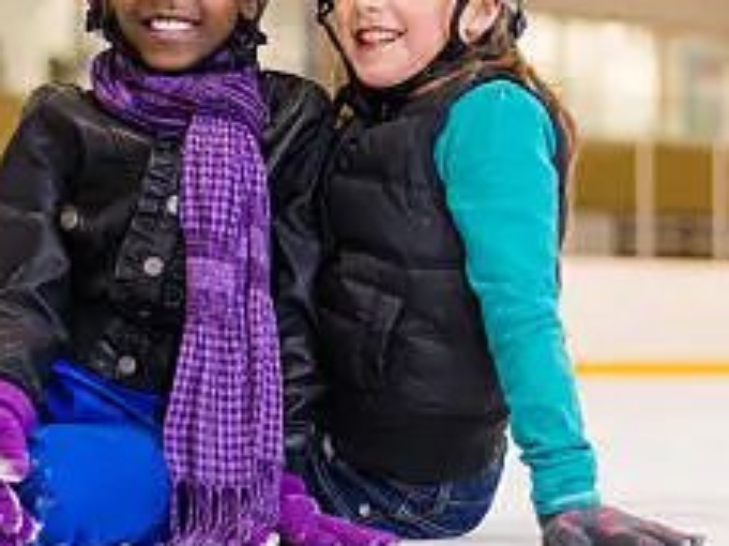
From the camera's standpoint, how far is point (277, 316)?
347 centimetres

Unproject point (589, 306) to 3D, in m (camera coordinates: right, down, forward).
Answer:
(1.45, 0.22, 15.73)

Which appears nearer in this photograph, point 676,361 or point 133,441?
point 133,441

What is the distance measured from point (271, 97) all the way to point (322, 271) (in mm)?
261

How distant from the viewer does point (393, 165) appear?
3403mm

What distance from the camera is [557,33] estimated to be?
1964 cm

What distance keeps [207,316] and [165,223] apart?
18cm

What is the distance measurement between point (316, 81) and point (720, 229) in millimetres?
12952

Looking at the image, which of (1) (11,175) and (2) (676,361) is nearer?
(1) (11,175)

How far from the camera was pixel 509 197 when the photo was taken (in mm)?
3311

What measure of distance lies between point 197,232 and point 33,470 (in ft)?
1.25

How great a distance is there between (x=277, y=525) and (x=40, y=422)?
36 cm

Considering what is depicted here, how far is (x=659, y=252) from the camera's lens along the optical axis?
16111 mm

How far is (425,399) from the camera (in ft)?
11.2

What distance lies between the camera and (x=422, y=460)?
3.53 metres

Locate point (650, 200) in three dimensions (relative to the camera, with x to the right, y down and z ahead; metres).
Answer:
(1.89, -0.48, 16.10)

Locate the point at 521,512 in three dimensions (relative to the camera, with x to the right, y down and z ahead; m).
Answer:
(0.28, 0.43, 4.37)

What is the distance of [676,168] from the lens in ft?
53.2

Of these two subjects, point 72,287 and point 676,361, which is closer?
point 72,287

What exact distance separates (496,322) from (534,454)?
0.20m

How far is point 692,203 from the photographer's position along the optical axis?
53.1 feet
